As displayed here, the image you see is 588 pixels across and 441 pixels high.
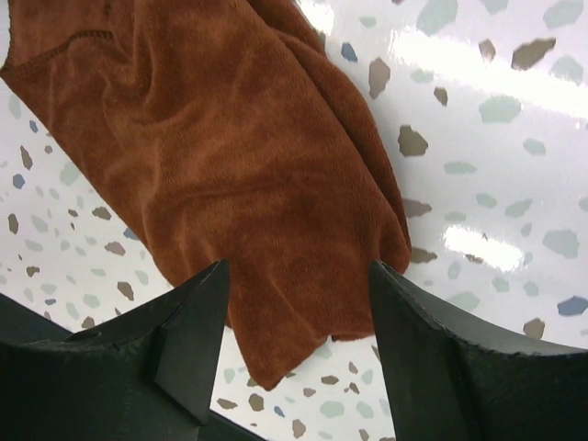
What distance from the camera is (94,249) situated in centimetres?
30.7

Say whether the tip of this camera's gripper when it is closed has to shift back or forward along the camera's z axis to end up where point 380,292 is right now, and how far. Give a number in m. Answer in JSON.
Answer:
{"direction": "back", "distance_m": 0.024}

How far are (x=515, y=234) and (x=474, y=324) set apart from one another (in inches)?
5.83

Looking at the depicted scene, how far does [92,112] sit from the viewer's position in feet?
0.827

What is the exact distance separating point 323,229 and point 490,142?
10.2 centimetres

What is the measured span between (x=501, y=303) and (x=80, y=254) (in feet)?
1.084

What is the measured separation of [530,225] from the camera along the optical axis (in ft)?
0.655

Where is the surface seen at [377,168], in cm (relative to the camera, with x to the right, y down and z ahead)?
(4.1, -3.1, 19.8)

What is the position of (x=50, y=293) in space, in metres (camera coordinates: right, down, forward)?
(-0.240, 0.065, 0.343)

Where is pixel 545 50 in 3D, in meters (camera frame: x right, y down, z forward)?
(0.119, -0.086, 0.174)

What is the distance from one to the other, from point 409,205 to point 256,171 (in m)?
0.092

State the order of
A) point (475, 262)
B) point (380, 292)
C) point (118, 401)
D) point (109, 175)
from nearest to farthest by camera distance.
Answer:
point (118, 401)
point (380, 292)
point (475, 262)
point (109, 175)

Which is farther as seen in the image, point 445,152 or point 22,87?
point 22,87

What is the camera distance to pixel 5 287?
1.187 feet

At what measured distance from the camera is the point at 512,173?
0.637 ft

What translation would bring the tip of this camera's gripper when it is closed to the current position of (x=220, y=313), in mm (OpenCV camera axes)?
(-28, 14, -17)

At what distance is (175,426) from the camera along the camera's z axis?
86 millimetres

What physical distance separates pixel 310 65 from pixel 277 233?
95mm

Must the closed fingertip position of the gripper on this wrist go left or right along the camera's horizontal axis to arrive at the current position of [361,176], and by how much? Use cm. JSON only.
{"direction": "right", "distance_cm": 3.3}

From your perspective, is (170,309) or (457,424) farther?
(170,309)

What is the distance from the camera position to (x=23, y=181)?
0.308 meters

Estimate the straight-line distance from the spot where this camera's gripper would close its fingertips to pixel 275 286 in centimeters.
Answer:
8.3

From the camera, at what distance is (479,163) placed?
0.649ft

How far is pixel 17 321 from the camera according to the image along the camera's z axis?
37.1 cm

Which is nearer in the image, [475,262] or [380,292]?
[380,292]

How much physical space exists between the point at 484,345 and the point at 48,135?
0.335 metres

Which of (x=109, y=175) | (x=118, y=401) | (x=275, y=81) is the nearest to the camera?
(x=118, y=401)
